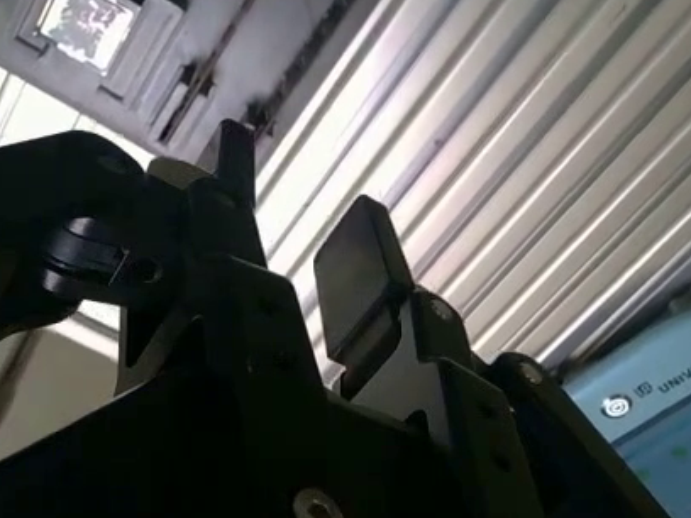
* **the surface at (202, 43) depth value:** 299 mm.
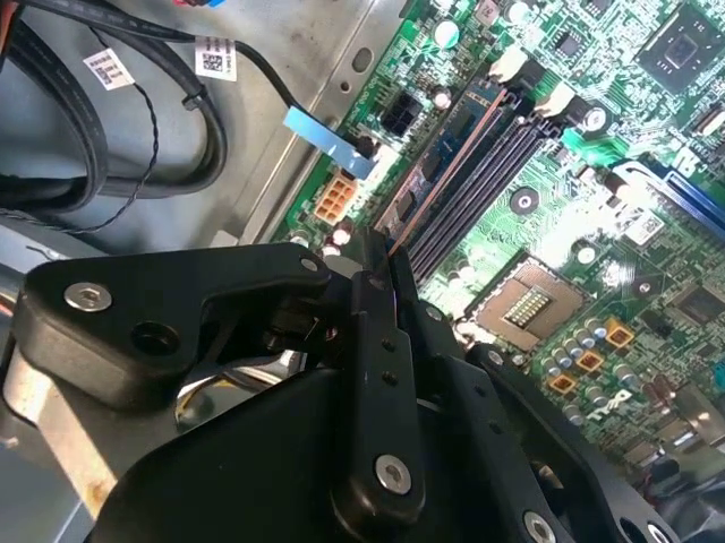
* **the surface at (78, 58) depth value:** 171 mm.
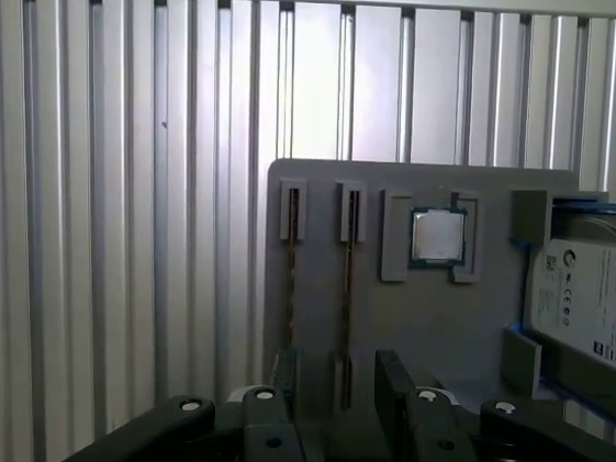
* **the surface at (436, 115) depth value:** 284 mm.
